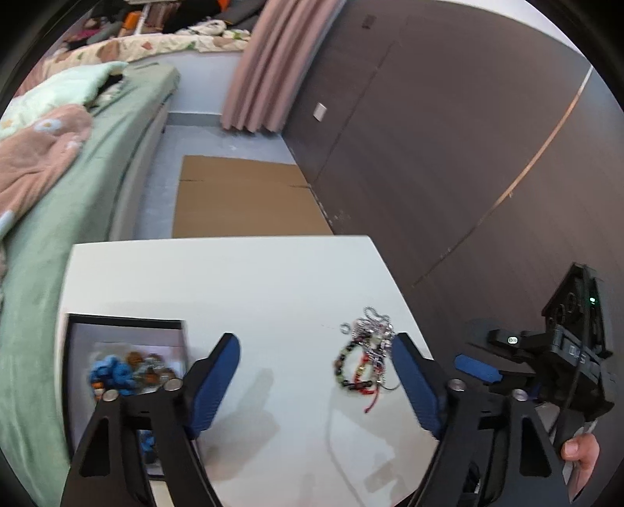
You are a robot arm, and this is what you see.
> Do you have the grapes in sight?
No
> I'd like the distance from the camera to point column 513, row 278. Report lengths in cm. Digits only.
43
> Depth to the dark-rimmed box, please. Report lengths in cm. Digits only.
15
